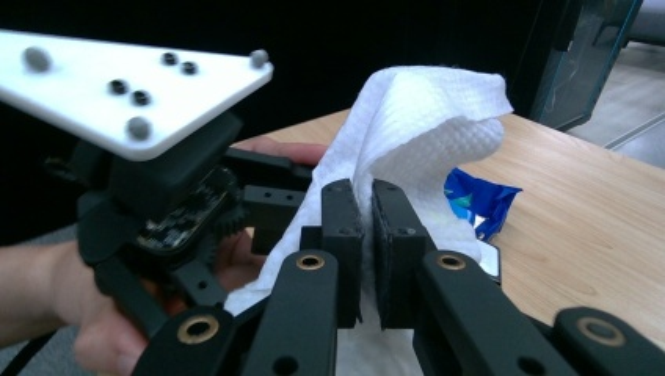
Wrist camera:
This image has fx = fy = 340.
From the lens, the spot at (x=469, y=44) is about 132.3 cm away.
The distance between the camera and the spot at (x=232, y=36) comes out to 92.8 cm.
In camera coordinates, the spot at (x=427, y=24) has a depth of 135.8 cm.
The camera depth at the spot at (x=410, y=276) is 7.4 cm.
The 3D distance between the spot at (x=410, y=276) and the spot at (x=301, y=135) comes to 45.0 cm.
In this image, the depth of the spot at (x=383, y=221) is roughly 8.0 cm.
